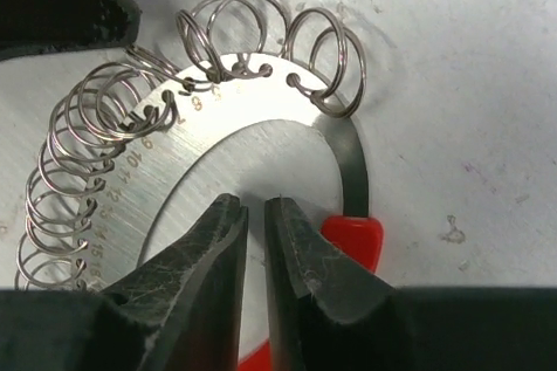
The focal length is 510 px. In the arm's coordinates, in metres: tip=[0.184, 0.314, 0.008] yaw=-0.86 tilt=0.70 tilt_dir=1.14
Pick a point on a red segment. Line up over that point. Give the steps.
Red segment: pixel (356, 233)
Spot straight below the gripper: (258, 201)
Error right in the image ≈ 0.030 m
Error up in the image ≈ -0.005 m
Image right, in the arm's axes = (cos(yaw), sin(yaw)) = (cos(-0.86), sin(-0.86)) = (0.652, -0.758)
Image up, in the arm's axes = (-sin(yaw), cos(yaw)) = (0.758, 0.652)
Move = error right × image right + error up × image up = 0.030 × (0.652, -0.758) + (-0.005) × (0.758, 0.652) = (0.016, -0.026) m
Goal = tip + move = (0.184, 0.314) + (0.016, -0.026) = (0.200, 0.288) m
Length of the move = √(0.016² + (-0.026)²) = 0.031 m
Lined up to begin with (within 0.02 m)? 0.031 ≥ 0.02, so no
